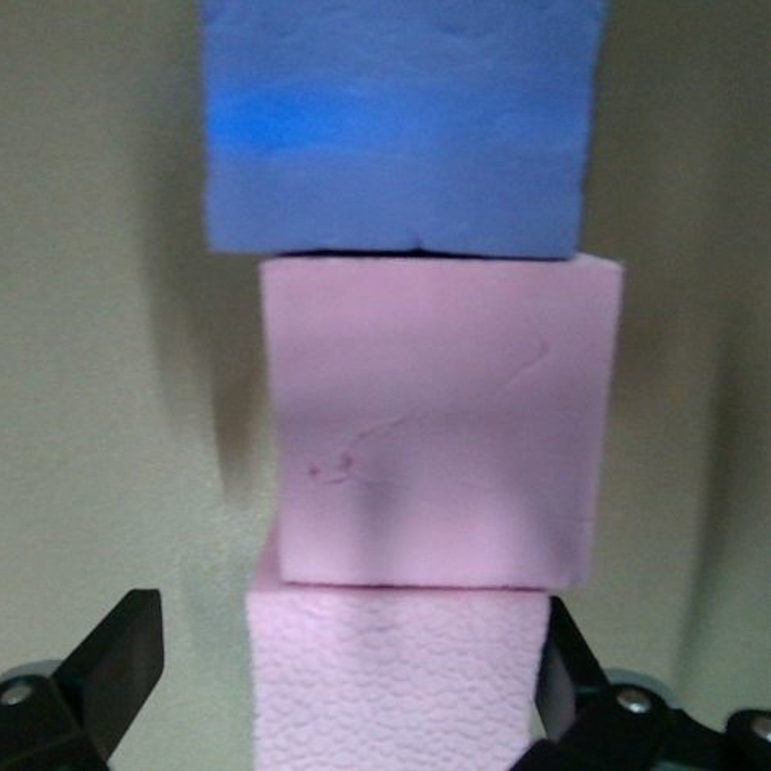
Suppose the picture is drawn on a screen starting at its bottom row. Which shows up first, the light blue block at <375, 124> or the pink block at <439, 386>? the pink block
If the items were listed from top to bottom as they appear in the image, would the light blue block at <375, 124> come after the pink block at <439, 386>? no
